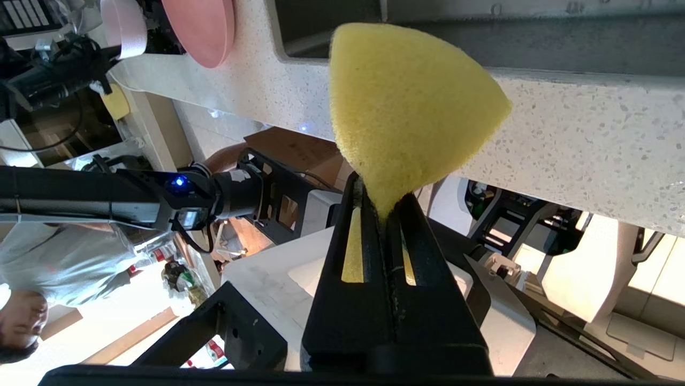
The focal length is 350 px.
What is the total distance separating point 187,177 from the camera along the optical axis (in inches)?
21.90

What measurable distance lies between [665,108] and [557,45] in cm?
12.4

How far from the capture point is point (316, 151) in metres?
1.751

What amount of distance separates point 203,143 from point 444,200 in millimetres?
2738

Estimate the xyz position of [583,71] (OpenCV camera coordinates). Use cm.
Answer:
(17.4, -8.8, 24.8)

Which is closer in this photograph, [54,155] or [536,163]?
[536,163]

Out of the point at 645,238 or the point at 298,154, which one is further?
the point at 298,154

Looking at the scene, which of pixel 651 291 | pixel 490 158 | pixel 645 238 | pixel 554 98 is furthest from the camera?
pixel 651 291

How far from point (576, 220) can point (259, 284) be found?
985 mm

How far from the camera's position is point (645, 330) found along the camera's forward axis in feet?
3.449

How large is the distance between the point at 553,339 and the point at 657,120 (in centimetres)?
24.1

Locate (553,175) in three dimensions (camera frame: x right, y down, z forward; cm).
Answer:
(16.9, -1.4, 27.6)

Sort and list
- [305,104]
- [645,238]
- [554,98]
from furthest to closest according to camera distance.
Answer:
[645,238] → [305,104] → [554,98]

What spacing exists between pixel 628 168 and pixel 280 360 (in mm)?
290

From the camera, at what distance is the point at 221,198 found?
59.4 cm

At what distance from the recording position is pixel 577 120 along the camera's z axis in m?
0.247

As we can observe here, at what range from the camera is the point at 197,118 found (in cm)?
316.6

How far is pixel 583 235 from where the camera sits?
0.896 m

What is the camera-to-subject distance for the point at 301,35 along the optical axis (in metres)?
0.484

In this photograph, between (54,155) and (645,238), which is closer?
(645,238)

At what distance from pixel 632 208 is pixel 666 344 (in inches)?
45.03

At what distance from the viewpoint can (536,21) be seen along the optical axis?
40.2 centimetres

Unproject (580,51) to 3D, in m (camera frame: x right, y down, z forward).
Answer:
(0.197, -0.116, 0.283)
